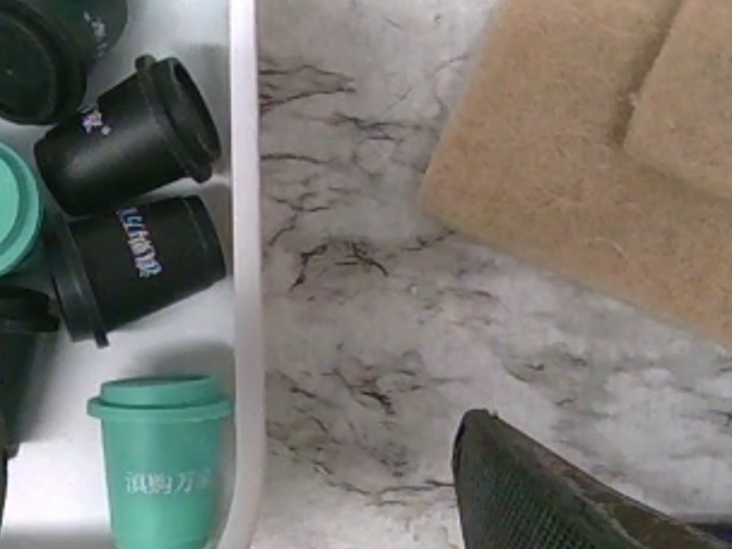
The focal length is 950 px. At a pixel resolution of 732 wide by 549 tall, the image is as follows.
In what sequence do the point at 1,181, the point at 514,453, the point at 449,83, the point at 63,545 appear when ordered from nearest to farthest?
the point at 514,453 → the point at 1,181 → the point at 63,545 → the point at 449,83

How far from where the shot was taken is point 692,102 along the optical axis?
0.255m

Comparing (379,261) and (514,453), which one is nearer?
(514,453)

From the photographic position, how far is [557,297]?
10.53 inches

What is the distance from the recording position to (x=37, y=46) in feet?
0.746

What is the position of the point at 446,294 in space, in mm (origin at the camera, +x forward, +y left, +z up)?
(266, -21, -6)

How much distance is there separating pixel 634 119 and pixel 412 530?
0.121 metres

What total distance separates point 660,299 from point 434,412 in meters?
0.066

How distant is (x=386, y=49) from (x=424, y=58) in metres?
0.011

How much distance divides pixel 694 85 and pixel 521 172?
0.155 feet

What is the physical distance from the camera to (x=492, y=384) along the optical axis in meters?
0.263

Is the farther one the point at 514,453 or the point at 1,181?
the point at 1,181

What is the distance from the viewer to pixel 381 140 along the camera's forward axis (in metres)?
0.273

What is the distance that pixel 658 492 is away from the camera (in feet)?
0.854

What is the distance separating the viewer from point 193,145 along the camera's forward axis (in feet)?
0.793

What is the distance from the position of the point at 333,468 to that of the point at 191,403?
50 millimetres

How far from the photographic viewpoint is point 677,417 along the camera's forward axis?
26.4 centimetres

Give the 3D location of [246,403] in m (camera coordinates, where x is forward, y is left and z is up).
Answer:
(0.194, 0.025, -0.027)

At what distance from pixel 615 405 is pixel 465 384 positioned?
0.040m

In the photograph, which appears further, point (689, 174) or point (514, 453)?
point (689, 174)

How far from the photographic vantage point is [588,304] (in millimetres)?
267

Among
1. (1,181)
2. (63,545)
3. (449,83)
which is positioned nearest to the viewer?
(1,181)

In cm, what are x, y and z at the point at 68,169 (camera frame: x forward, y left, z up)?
(24.0, 7.7, 2.7)
